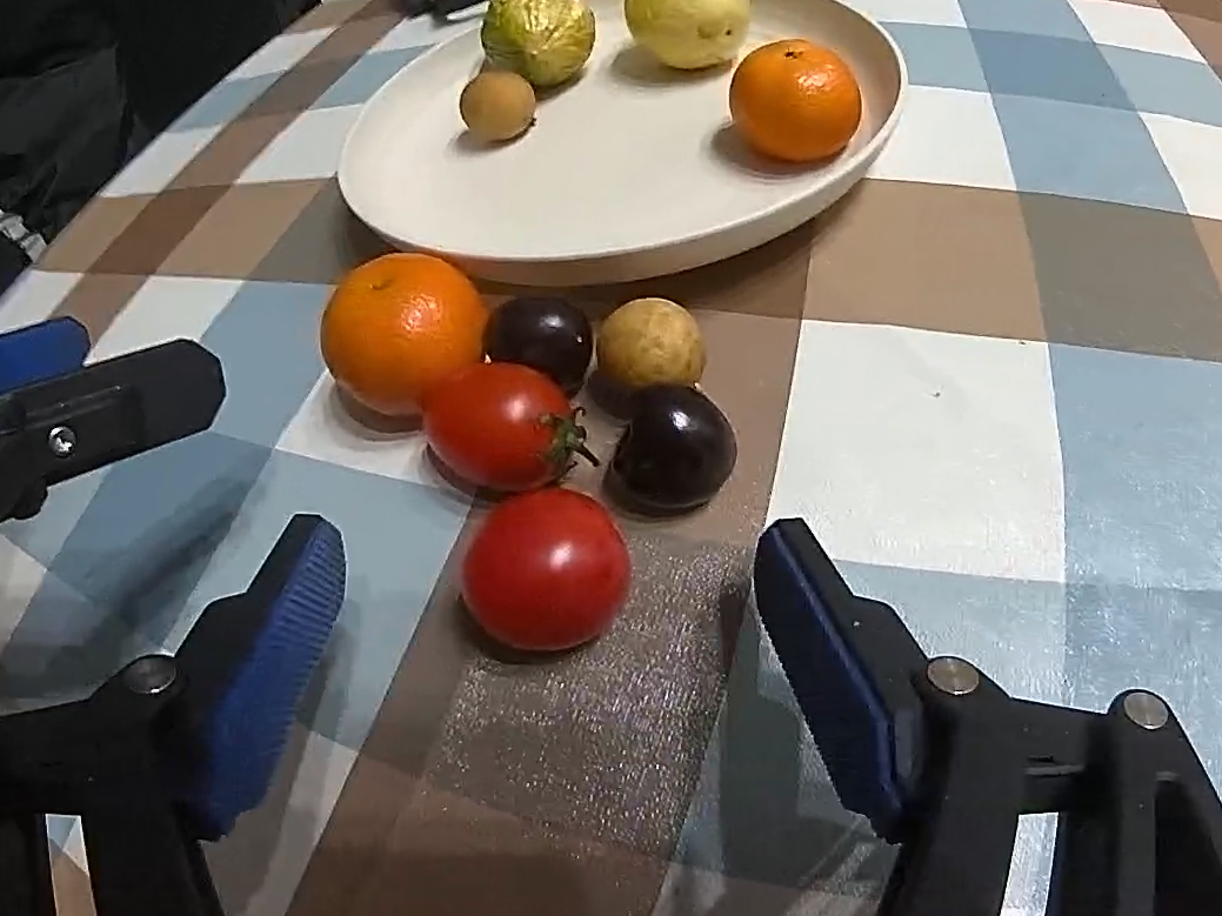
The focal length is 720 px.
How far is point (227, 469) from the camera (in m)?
0.191
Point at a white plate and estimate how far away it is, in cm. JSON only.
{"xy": [633, 178], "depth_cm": 22.9}
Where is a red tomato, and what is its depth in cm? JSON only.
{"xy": [548, 566], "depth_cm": 12.1}
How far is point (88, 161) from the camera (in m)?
0.575
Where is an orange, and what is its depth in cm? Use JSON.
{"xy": [405, 321], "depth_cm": 16.3}
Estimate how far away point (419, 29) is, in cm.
40.0
